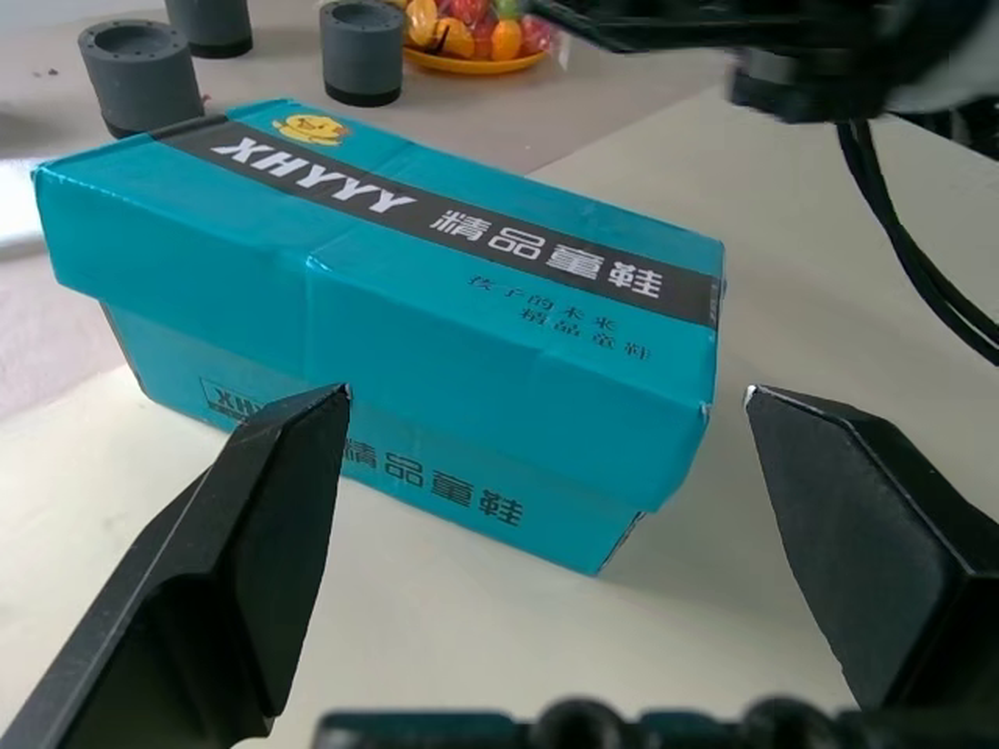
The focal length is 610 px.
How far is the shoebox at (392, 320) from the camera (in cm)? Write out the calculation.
Real span ≈ 20.5 cm
Opposite edges: (37, 202), (707, 425)
Span in the image = √((707 − 37)² + (425 − 202)²) = 706 px
Distance = focal length × real span ÷ span in the image = 610 × 20.5 ÷ 706 = 17.7 cm
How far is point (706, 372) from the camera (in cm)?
16.8
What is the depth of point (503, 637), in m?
0.206
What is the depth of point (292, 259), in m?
0.168
